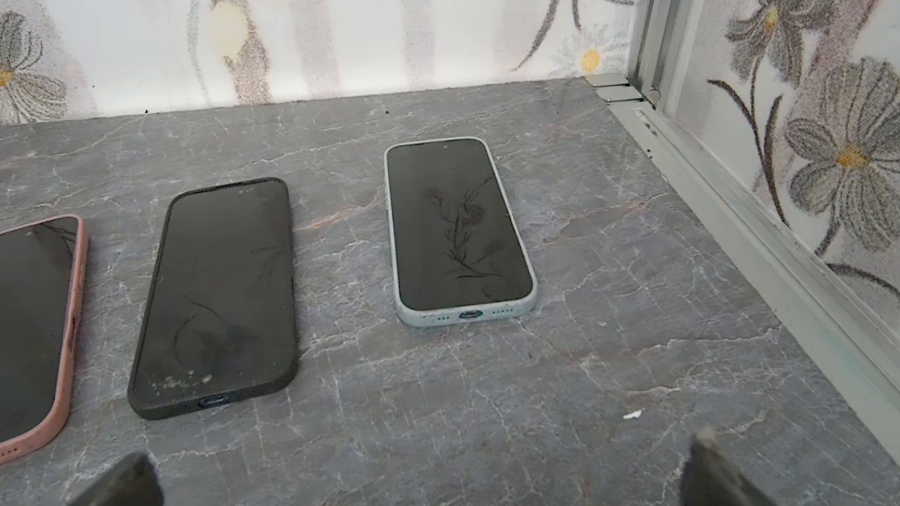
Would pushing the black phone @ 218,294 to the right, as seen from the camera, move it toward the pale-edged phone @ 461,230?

Yes

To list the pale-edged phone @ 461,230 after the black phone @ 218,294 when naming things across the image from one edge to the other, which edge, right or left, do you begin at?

Left

